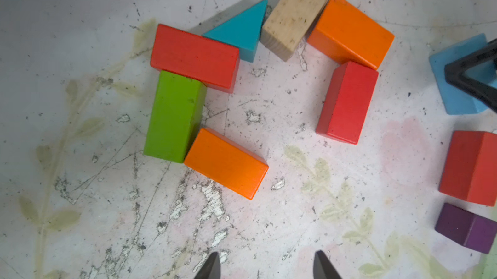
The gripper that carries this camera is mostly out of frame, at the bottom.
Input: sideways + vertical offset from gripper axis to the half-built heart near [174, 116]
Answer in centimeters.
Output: 6.9 left; 3.5 up
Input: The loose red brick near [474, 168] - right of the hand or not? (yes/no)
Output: Yes.
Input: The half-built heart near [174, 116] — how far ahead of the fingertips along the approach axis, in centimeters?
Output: 8.7
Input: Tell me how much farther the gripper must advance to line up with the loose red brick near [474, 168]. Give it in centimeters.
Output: 9.4
